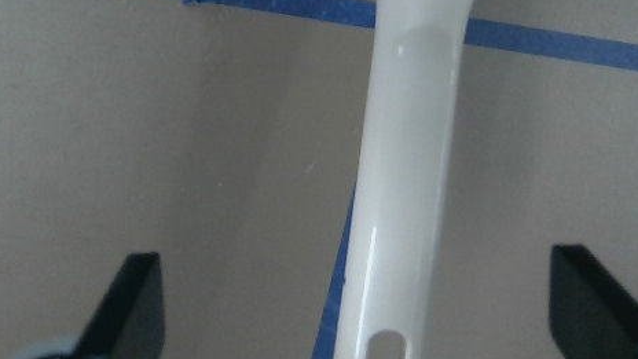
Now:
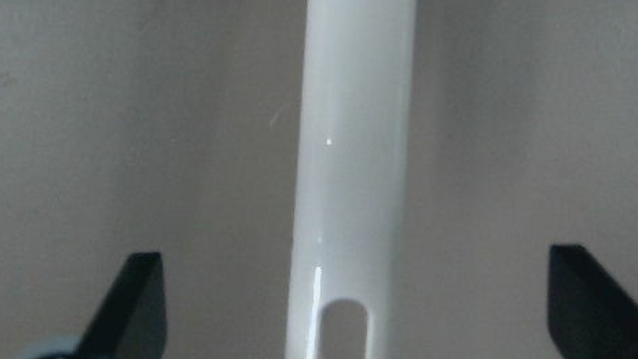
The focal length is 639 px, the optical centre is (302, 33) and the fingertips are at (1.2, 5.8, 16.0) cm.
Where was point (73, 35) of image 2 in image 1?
[143, 88]
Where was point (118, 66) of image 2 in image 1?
[179, 117]
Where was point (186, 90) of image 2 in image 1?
[236, 140]
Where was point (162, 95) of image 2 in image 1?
[215, 143]
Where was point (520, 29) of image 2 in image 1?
[526, 102]
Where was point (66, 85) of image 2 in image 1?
[131, 131]
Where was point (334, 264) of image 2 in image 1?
[380, 302]
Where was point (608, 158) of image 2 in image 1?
[595, 215]
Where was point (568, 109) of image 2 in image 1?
[563, 172]
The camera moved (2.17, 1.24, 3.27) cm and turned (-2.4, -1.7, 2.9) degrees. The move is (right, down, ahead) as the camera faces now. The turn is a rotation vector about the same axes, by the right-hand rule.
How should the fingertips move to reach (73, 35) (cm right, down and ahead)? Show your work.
In image 1: (143, 88)
Lens distortion: small
Corrected for the turn = (143, 88) rotated by (2.4, 1.7, -2.9) degrees = (166, 68)
Disparity in x = 166 − 73 = 93 px
Pixels from centre = 166 − 302 = -136 px
Depth = (focal length × move right − pixels from centre × move ahead) ÷ disparity = (639 × 2.17 − (-136) × 3.27) ÷ 93 = (1386.63 − (-444.72)) ÷ 93 = 1831.35 ÷ 93 = 19.7 cm
Right of the camera = (x − centre x) × depth ÷ focal length = (73 − 302) × 19.7 ÷ 639 = -7.1 cm
Down from the camera = (y − centre y) × depth ÷ focal length = (35 − 33) × 19.7 ÷ 639 = 0.1 cm
Offset = (right, down, depth) − fingertips = (-7.1, 0.1, 19.7) − (1.2, 5.8, 16.0) = (-8.3, -5.7, 3.7) cm
Between the fingers? no
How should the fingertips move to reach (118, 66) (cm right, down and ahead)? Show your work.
In image 1: (179, 117)
Lens distortion: small
Corrected for the turn = (179, 117) rotated by (2.4, 1.7, -2.9) degrees = (203, 95)
Disparity in x = 203 − 118 = 85 px
Pixels from centre = 203 − 302 = -99 px
Depth = (focal length × move right − pixels from centre × move ahead) ÷ disparity = (639 × 2.17 − (-99) × 3.27) ÷ 85 = (1386.63 − (-323.73)) ÷ 85 = 1710.36 ÷ 85 = 20.1 cm
Right of the camera = (x − centre x) × depth ÷ focal length = (118 − 302) × 20.1 ÷ 639 = -5.8 cm
Down from the camera = (y − centre y) × depth ÷ focal length = (66 − 33) × 20.1 ÷ 639 = 1.0 cm
Offset = (right, down, depth) − fingertips = (-5.8, 1.0, 20.1) − (1.2, 5.8, 16.0) = (-7.0, -4.8, 4.1) cm
Between the fingers? no
